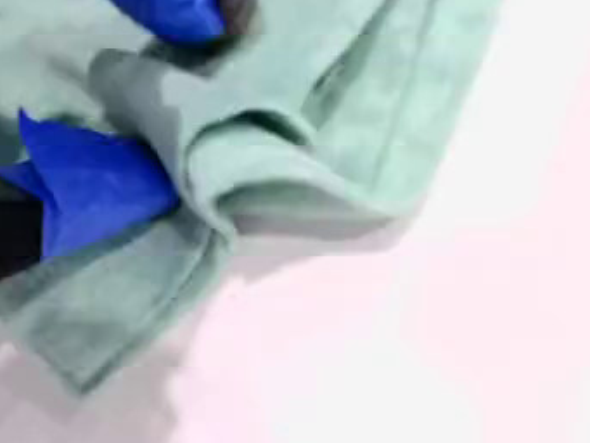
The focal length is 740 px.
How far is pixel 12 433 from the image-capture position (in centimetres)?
15.3

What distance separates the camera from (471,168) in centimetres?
13.5

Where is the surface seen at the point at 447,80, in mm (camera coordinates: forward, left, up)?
(131, -26, 27)

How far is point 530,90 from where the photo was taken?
13.6cm

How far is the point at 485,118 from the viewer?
0.136 m

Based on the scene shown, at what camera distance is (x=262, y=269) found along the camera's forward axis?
0.142m

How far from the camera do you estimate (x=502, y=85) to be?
0.136 metres

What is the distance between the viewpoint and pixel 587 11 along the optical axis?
136mm

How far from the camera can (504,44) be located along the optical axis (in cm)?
13.6

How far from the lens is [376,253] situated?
0.137 metres
